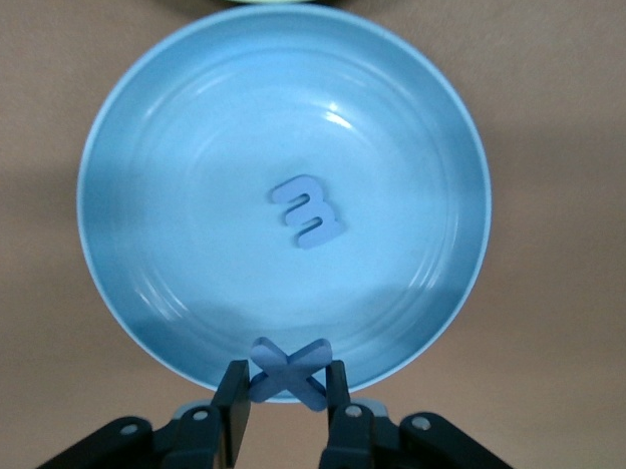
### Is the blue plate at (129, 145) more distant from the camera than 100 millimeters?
yep

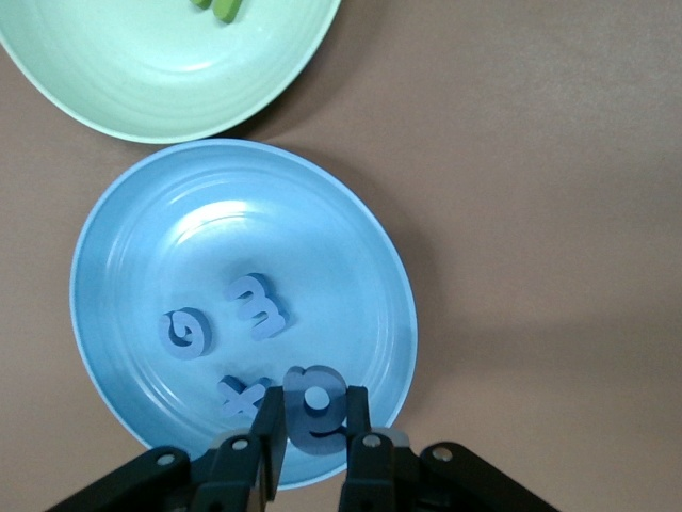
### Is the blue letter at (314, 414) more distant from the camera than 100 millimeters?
yep

